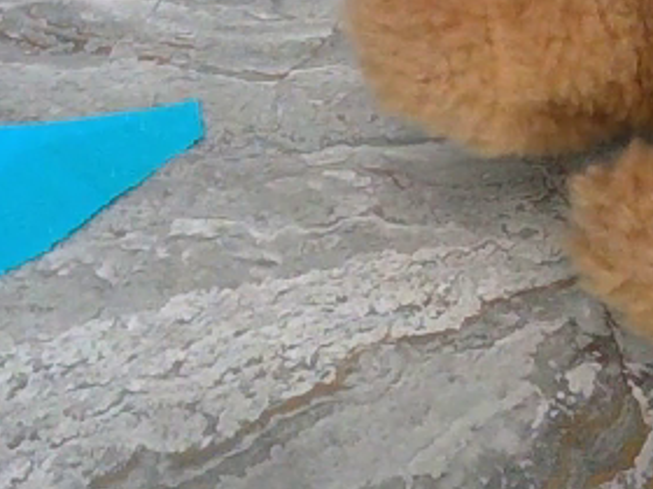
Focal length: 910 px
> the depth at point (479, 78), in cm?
~17.8 centimetres.
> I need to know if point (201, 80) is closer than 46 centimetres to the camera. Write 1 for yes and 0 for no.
1
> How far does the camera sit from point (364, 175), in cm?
~21.7 centimetres.
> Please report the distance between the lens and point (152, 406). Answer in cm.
~18.3 centimetres.
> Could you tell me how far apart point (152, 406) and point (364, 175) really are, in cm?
~7.1 centimetres.
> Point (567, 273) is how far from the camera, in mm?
~195 millimetres.
